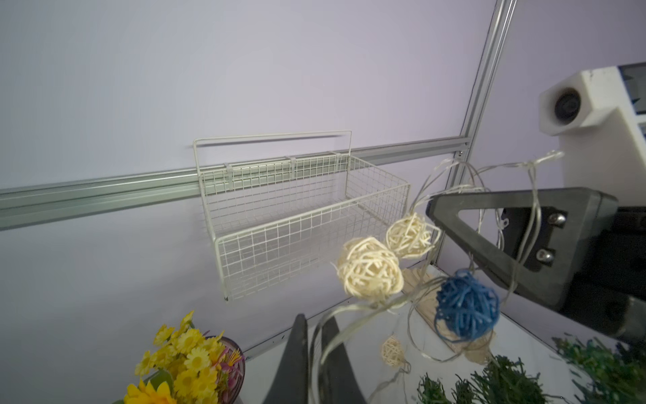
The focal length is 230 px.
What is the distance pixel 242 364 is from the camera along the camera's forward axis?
271mm

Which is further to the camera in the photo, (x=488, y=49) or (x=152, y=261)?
(x=488, y=49)

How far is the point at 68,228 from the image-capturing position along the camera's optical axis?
10.92 inches

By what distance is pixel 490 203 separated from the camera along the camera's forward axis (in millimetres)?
140

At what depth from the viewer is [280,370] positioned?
65 millimetres

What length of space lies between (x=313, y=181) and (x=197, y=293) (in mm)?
284

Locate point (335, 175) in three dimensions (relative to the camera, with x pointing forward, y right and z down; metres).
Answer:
(0.461, 0.035, -0.045)

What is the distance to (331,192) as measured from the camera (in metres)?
0.478

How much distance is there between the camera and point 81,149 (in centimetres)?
26.0

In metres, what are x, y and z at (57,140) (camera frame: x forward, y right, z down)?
(0.247, -0.285, -0.060)

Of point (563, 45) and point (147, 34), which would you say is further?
point (563, 45)

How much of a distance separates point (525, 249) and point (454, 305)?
2.81 inches

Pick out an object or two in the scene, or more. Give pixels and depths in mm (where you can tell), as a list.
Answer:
- empty white wire basket [307, 223]
- blue ball [466, 307]: 111 mm

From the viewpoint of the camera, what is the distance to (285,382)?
6.0 centimetres

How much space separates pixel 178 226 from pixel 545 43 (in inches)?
31.74

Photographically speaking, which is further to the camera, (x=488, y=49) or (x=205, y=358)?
(x=488, y=49)

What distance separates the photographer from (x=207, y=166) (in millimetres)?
332

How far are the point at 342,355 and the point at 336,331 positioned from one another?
11 millimetres
